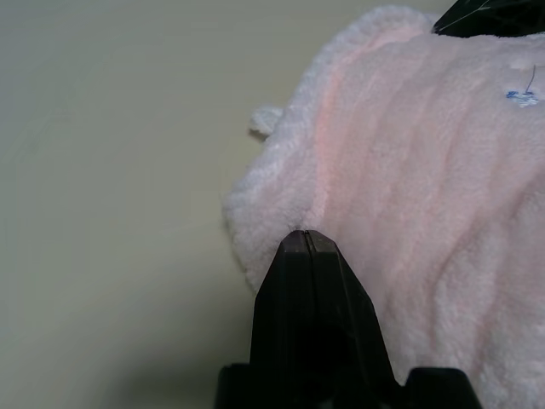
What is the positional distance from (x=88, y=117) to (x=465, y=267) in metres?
0.208

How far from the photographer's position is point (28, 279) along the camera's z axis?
14.2 cm

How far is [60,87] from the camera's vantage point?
0.731ft

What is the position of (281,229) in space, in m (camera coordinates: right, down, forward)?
(0.003, 0.008, 0.125)

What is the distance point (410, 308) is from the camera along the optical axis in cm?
10.3

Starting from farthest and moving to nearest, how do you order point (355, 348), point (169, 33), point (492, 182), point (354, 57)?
point (169, 33)
point (354, 57)
point (492, 182)
point (355, 348)

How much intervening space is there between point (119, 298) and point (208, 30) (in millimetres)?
198

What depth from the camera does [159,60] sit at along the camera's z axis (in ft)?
0.740

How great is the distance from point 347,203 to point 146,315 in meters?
0.087

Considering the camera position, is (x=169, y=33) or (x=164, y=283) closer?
(x=164, y=283)

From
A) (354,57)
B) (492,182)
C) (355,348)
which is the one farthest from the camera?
(354,57)

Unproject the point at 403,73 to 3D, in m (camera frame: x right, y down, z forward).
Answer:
(0.053, -0.055, 0.135)

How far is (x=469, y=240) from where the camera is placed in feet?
0.328

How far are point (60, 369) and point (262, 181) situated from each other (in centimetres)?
9.9

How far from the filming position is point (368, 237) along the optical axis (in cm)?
11.7

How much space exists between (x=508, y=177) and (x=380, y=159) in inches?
1.58

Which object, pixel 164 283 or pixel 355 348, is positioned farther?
pixel 164 283

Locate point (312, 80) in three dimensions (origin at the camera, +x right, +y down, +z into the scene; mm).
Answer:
(18, -58, 150)

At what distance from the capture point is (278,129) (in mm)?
142

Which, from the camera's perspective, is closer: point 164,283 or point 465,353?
point 465,353

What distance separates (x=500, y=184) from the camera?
0.100 m

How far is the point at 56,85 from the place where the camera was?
22.4 cm

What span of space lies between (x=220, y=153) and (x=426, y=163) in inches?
3.80
